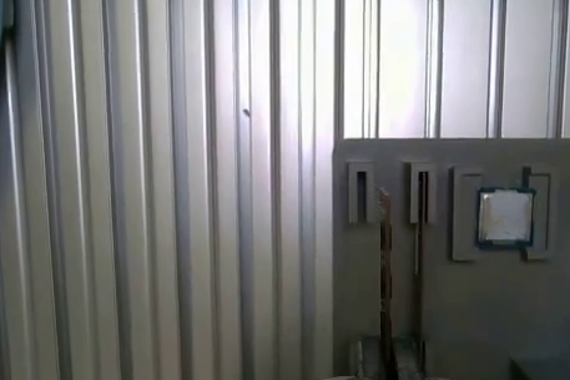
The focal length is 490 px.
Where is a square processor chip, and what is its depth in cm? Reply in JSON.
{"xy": [504, 217], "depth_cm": 29.7}
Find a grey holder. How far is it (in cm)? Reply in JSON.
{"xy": [473, 324], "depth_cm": 31.6}
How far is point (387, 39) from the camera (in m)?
0.30
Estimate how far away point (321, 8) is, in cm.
29.7
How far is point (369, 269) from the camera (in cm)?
30.9
